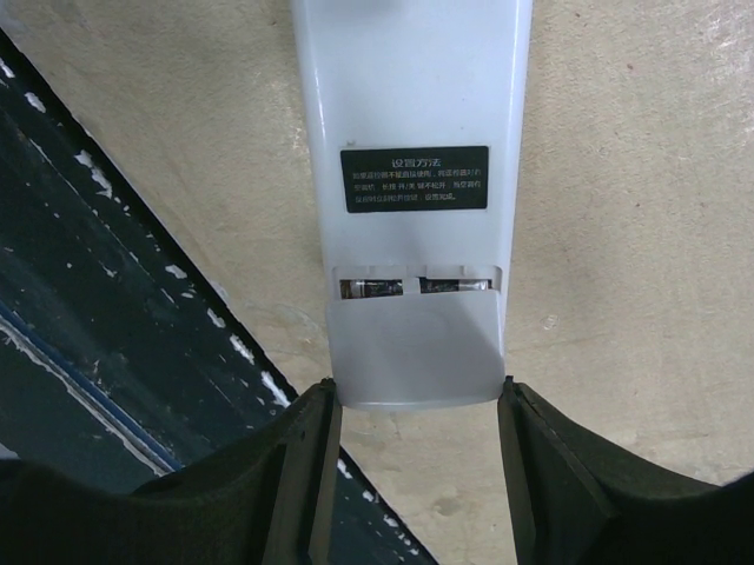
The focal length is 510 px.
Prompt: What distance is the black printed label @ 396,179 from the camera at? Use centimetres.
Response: The depth is 12.9 cm.

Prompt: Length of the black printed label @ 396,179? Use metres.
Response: 0.036 m, roughly.

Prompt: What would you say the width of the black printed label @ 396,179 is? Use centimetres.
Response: About 1.5 cm, judging by the image.

